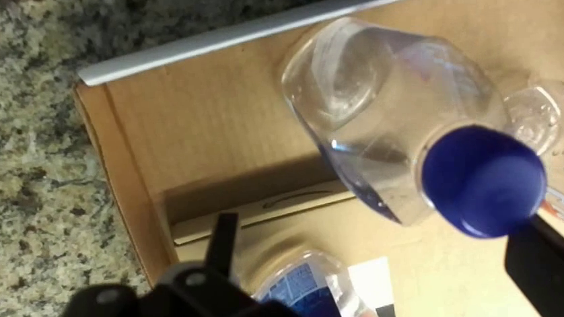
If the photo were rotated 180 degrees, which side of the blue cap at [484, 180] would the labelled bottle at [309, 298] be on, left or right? Right.
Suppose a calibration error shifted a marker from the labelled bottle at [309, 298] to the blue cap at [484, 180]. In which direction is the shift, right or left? Right.
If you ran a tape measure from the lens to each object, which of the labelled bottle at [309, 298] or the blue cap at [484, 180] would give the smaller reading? The blue cap.
